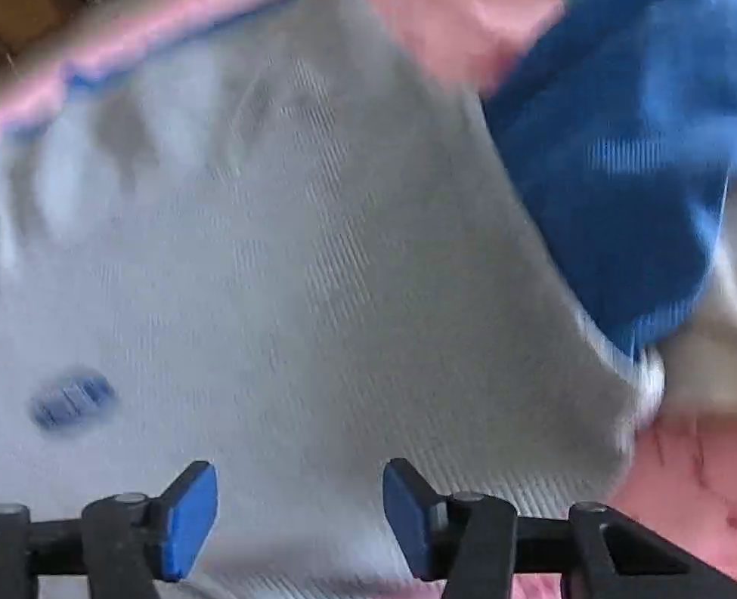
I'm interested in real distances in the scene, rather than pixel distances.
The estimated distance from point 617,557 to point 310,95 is 12.5 in.
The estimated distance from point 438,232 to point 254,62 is 8.9 in.
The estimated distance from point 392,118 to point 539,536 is 10.0 in.
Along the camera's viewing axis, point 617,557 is 3.1 in out.
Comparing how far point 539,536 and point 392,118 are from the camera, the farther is point 392,118.
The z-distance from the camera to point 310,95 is 13.3 in.
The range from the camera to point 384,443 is 7.9 in.
